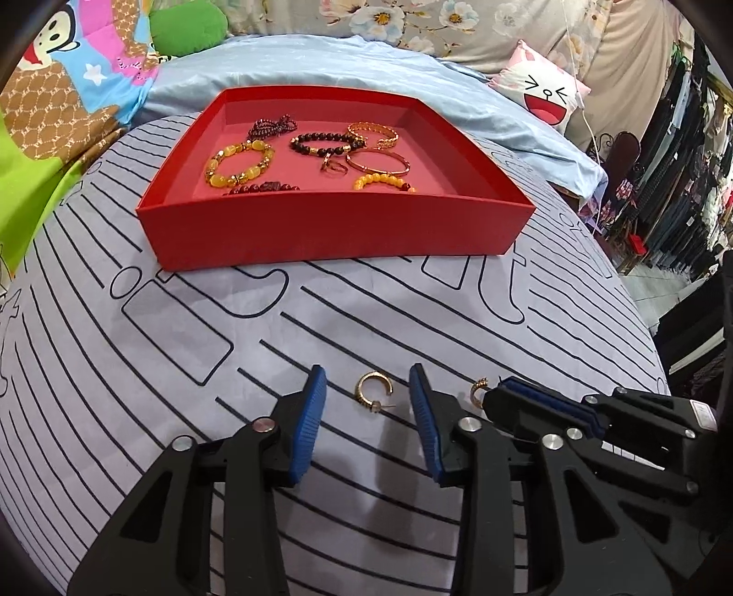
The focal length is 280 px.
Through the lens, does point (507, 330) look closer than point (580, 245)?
Yes

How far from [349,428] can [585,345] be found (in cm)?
18.5

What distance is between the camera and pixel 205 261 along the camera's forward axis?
5.32 inches

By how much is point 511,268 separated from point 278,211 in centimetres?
17.0

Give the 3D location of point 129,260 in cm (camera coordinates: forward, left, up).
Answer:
(13.5, 15.5, 2.5)

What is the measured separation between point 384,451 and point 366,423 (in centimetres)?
1.5

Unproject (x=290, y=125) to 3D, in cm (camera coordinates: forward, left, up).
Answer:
(26.2, 8.4, 19.0)

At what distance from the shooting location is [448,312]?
16.0 centimetres

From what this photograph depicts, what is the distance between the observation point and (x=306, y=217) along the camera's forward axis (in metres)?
0.129

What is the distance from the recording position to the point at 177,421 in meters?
0.097

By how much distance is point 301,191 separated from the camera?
0.117 m

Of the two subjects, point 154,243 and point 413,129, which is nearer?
point 154,243

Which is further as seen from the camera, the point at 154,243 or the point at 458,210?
the point at 458,210

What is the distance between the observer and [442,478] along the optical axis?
0.064 meters

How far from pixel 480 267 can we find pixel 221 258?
16.6cm

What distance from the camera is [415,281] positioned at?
16.8cm

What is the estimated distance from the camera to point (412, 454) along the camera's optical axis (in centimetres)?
11.2
